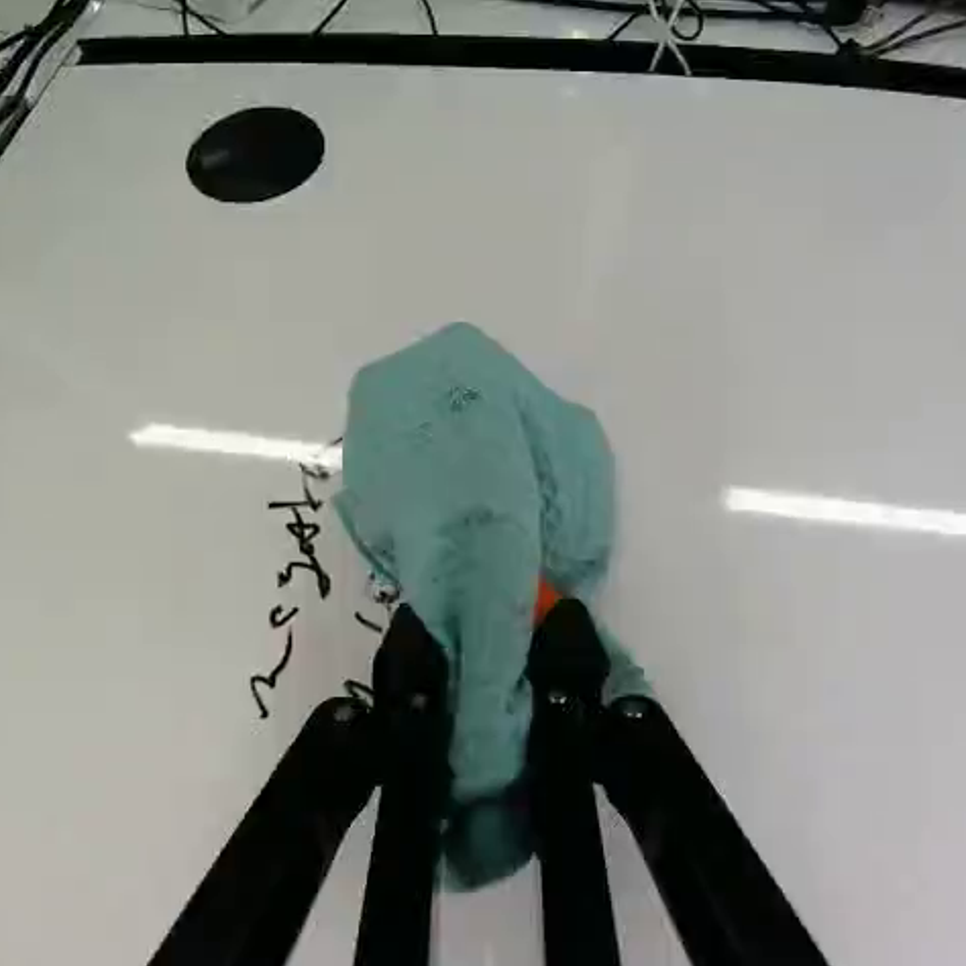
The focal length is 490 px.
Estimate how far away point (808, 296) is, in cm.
25.3
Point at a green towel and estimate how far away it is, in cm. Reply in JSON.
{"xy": [475, 494], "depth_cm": 13.5}
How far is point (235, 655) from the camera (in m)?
0.196
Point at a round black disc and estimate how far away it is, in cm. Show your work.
Location: (257, 153)
Edges: (188, 155), (323, 155)
Span in the image = 323 - 188 = 135 px
Actual span ≈ 8.7 cm
Depth = focal length · actual span / span in the image = 490 · 8.7 / 135 = 31.6 cm
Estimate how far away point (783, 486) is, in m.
0.217
